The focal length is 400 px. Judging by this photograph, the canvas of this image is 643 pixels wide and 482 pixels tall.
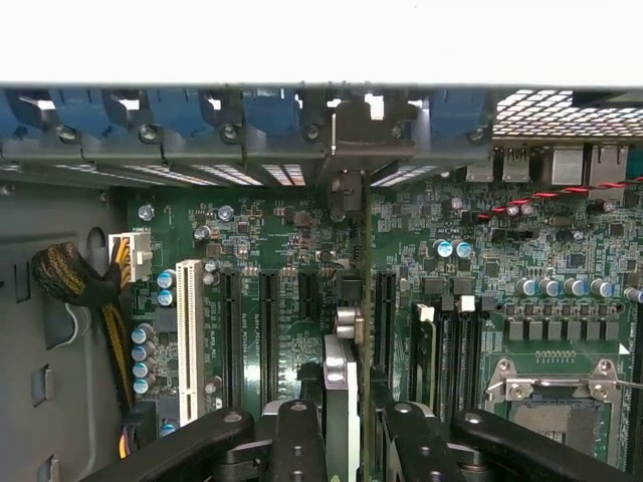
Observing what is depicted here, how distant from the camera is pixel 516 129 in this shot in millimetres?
158

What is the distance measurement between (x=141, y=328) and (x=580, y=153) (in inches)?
9.22

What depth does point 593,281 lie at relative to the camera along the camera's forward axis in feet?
0.701

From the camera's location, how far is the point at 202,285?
210mm

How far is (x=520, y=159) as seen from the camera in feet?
0.632

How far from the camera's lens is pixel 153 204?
20.9cm

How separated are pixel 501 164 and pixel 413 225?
0.173 ft

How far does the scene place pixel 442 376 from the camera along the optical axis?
0.216 metres

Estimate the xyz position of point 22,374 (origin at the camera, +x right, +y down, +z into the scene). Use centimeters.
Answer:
(-11.1, 4.8, 14.6)

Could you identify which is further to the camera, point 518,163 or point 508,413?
point 508,413

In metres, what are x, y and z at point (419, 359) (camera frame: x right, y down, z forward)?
(0.052, 0.060, 0.209)

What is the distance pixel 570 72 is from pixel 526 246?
0.173m

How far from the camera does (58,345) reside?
16.6 centimetres

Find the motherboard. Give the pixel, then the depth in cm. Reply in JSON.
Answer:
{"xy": [251, 251], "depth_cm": 21.1}

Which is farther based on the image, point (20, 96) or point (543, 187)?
point (543, 187)

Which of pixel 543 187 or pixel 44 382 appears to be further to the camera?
pixel 543 187

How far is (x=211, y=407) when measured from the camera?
21.6 cm

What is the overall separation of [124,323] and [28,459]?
0.068 meters

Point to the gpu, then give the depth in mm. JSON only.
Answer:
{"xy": [340, 378], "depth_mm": 137}
